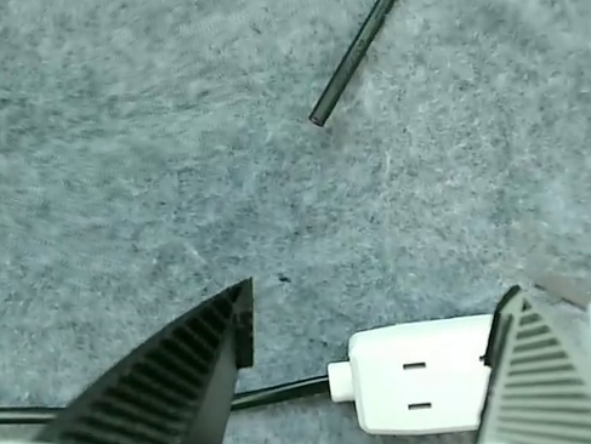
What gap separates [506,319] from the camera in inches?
4.37

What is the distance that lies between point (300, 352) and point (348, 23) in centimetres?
10.4

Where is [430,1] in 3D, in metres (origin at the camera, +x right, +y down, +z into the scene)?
(0.041, -0.067, 0.170)

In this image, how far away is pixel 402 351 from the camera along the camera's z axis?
6.14 inches

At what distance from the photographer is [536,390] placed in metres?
0.09

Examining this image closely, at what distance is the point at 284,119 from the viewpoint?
173 millimetres

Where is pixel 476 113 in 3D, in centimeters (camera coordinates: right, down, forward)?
(5.5, -3.3, 17.1)

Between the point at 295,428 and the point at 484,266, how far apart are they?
0.08m

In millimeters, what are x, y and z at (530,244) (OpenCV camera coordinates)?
(72, 7, 174)

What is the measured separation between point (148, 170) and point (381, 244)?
7.8 cm

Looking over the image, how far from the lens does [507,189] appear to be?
173 millimetres

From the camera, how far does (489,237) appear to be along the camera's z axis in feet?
0.57

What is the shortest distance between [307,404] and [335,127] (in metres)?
0.09

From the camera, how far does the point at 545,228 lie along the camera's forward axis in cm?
17.3

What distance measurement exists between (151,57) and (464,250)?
0.12 metres

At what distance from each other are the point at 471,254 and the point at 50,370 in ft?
0.46

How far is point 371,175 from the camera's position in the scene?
17.4cm

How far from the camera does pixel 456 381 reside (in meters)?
0.16
